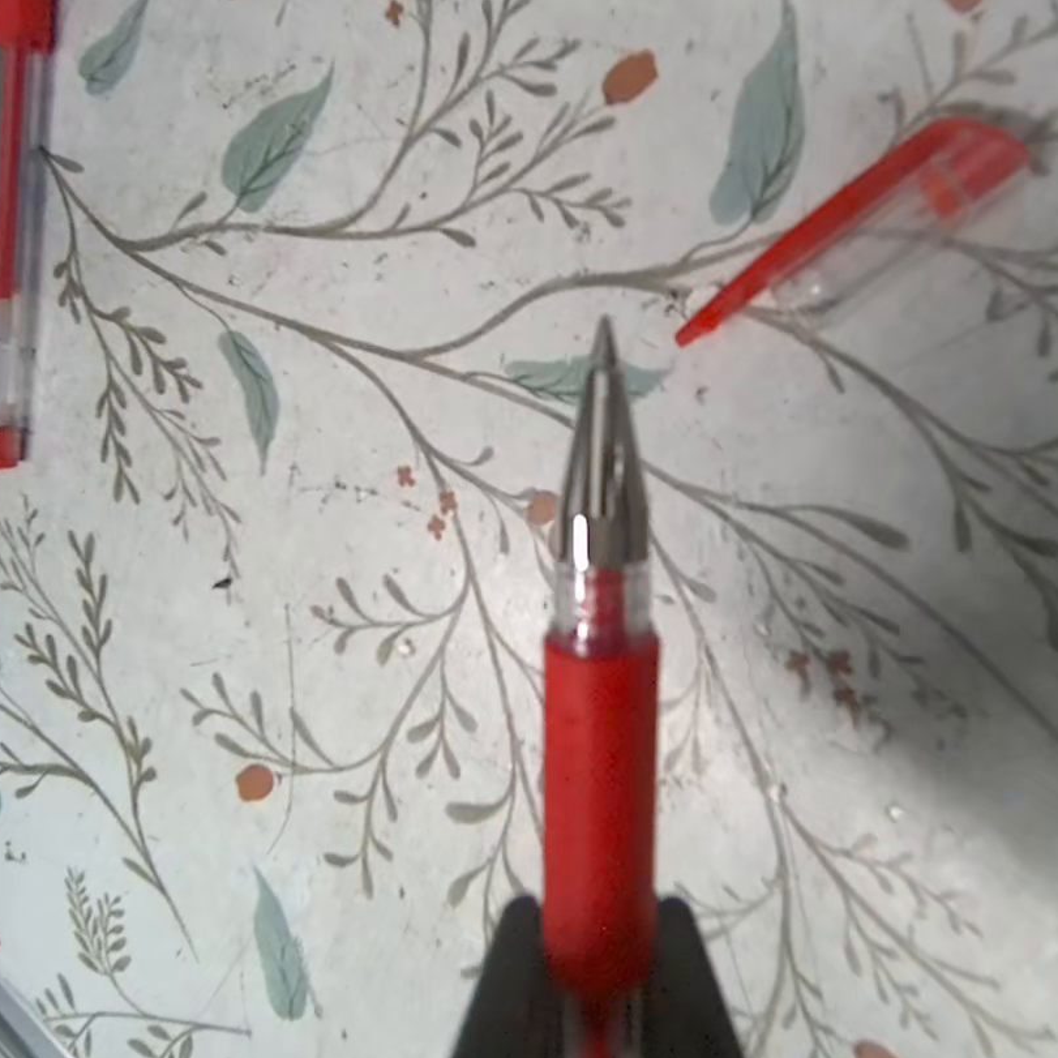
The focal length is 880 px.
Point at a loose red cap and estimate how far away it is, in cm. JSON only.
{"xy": [861, 230], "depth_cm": 12.5}
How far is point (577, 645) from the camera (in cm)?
7.4
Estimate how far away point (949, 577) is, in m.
0.126
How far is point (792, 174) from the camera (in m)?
0.130
